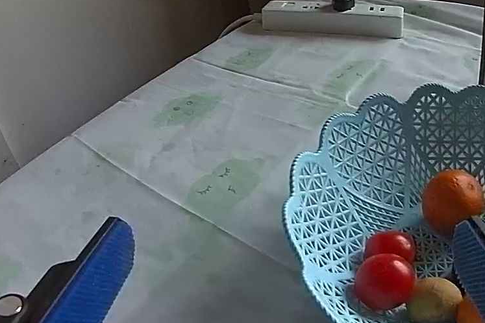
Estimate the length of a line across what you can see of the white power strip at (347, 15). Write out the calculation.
Physical size ≈ 18.5 cm
Endpoints: (262, 10), (402, 19)
Size in the image = √((402 − 262)² + (19 − 10)²) = 140 px
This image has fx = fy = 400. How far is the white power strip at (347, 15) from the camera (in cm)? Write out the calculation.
Distance = focal length × physical size ÷ size in the image = 400 × 18.5 ÷ 140 = 52.9 cm
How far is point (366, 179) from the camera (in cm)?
25.1
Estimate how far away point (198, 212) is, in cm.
26.2
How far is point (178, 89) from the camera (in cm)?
41.1
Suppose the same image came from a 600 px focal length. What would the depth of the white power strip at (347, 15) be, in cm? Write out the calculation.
Distance = focal length × physical size ÷ size in the image = 600 × 18.5 ÷ 140 = 79.3 cm
